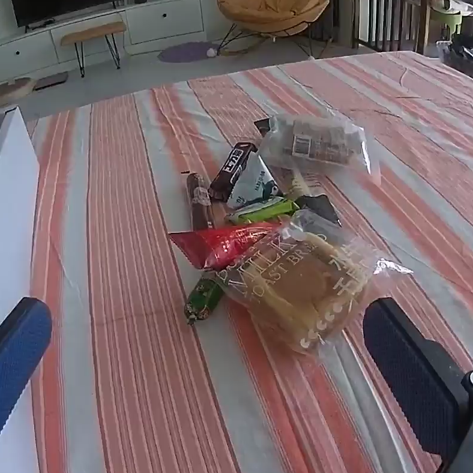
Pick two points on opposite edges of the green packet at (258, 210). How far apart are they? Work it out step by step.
Physical span ~ 6.3 cm
Edge pixels: (227, 219), (293, 202)
Span in the image = sqrt((293 - 227)**2 + (219 - 202)**2) = 68 px
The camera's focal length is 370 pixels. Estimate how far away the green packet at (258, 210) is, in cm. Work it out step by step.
Distance from the camera = focal length * physical span / span in the image = 370 * 6.3 / 68 = 34.3 cm
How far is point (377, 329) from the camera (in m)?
0.096
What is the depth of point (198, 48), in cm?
261.1
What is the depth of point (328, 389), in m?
0.219
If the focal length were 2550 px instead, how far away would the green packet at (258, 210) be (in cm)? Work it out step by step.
Distance from the camera = focal length * physical span / span in the image = 2550 * 6.3 / 68 = 236.2 cm
